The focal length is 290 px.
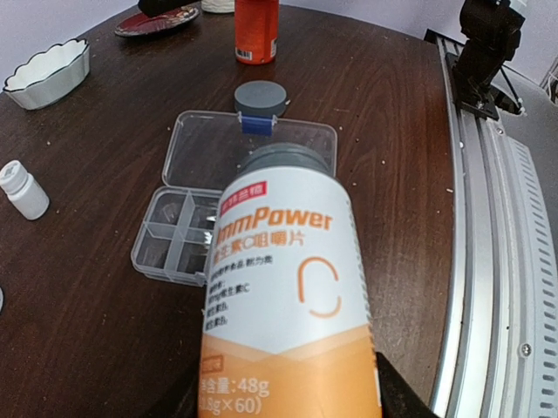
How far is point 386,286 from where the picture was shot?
0.187 meters

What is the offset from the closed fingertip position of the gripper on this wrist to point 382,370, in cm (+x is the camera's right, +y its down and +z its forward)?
(2.5, -1.1, -2.3)

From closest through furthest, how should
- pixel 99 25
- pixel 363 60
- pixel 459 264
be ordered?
pixel 459 264, pixel 363 60, pixel 99 25

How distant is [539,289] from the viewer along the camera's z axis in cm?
18.5

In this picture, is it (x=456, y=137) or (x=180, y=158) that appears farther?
(x=456, y=137)

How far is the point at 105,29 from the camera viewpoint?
437 millimetres

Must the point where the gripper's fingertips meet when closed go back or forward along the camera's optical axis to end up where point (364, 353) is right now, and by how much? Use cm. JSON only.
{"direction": "back", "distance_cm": 2.9}

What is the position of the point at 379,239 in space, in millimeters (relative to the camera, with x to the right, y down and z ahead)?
(68, 16, 207)

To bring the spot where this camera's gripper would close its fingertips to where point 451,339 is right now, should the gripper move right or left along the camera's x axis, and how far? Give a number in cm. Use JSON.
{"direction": "right", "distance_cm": 11.1}

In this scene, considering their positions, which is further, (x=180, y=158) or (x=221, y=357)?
(x=180, y=158)

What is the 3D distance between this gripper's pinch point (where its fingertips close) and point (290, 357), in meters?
0.043

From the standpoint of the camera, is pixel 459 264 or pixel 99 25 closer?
pixel 459 264

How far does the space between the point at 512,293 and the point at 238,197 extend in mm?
228

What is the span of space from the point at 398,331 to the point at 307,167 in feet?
0.441

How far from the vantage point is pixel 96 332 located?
0.503 ft

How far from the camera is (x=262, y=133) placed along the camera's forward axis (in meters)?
0.235

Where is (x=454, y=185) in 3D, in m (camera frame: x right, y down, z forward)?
(0.158, -0.031, 0.245)

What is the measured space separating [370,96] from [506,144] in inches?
7.34

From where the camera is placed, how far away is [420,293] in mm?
185

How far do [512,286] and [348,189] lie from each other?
163 mm

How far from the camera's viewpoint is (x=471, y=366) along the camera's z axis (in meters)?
0.155

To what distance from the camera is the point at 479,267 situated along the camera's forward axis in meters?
0.197

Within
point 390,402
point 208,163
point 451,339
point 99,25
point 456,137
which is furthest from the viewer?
point 99,25

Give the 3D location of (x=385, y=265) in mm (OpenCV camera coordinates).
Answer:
(69, 33, 196)

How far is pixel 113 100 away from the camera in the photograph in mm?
287

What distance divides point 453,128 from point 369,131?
0.119m
